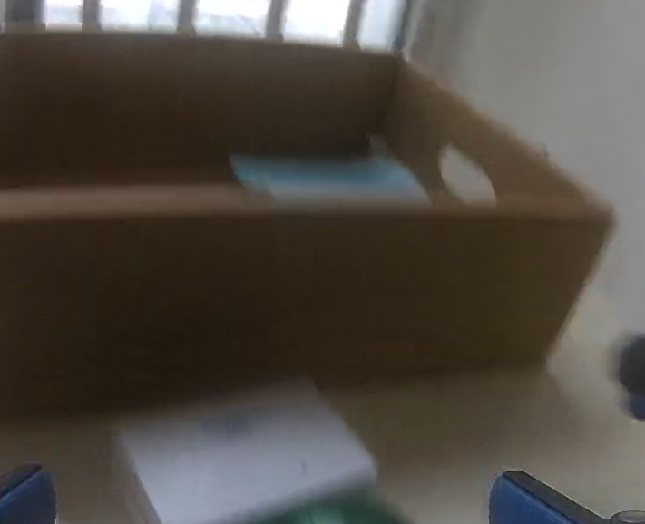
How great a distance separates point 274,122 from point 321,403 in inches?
12.37

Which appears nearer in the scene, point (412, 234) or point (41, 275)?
point (41, 275)

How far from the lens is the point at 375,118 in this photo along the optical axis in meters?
0.540

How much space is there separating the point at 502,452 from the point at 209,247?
0.519ft

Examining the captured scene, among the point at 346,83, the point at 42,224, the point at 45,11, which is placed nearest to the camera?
the point at 42,224

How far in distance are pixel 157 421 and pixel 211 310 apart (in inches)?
2.12

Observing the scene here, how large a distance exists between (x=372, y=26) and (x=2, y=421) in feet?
2.538

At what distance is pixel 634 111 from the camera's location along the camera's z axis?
75.6 centimetres

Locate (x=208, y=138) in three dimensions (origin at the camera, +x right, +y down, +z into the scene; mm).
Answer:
(-84, -93, 499)

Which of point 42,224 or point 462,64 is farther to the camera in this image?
point 462,64

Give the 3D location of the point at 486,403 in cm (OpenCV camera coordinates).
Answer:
(7.9, 6.7, 31.6)

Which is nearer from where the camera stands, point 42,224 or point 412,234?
point 42,224

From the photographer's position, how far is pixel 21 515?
110mm

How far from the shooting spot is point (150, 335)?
0.253 m

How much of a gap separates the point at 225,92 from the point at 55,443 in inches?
12.40

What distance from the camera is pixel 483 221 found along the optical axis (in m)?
0.280

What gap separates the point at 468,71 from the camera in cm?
99.8

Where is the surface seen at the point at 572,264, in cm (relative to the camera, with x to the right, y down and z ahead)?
(12.1, 0.0, 31.6)

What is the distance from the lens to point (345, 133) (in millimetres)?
537

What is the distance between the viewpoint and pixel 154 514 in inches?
7.39

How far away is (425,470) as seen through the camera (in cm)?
27.1

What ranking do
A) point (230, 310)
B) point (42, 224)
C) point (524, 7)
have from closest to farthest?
point (42, 224)
point (230, 310)
point (524, 7)

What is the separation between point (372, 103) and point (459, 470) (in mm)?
335
